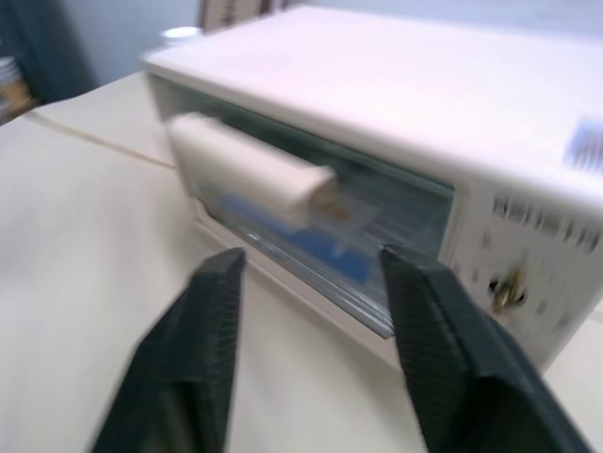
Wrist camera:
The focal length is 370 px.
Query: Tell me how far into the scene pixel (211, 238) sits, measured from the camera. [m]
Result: I'd say 0.385 m.
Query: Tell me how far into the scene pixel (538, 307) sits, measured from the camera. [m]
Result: I'd say 0.159 m.
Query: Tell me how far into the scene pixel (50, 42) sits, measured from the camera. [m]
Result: I'd say 0.939 m.
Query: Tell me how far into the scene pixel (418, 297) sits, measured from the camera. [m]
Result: I'd say 0.073 m.
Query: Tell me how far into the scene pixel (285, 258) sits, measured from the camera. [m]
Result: I'd say 0.312 m.
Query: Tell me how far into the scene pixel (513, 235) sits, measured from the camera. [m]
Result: I'd say 0.150 m.
